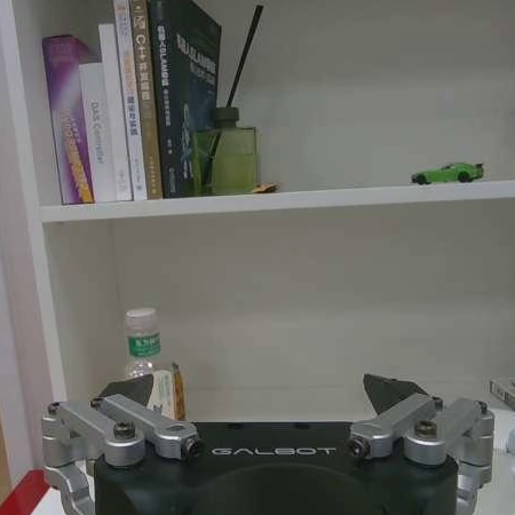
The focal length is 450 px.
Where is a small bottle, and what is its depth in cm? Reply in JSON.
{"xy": [226, 165], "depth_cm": 62.2}
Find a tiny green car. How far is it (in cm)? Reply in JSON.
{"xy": [461, 173], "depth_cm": 53.6}
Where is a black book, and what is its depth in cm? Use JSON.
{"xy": [187, 38], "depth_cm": 58.5}
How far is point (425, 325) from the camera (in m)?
0.77
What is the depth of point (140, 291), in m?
0.79
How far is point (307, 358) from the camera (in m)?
0.80
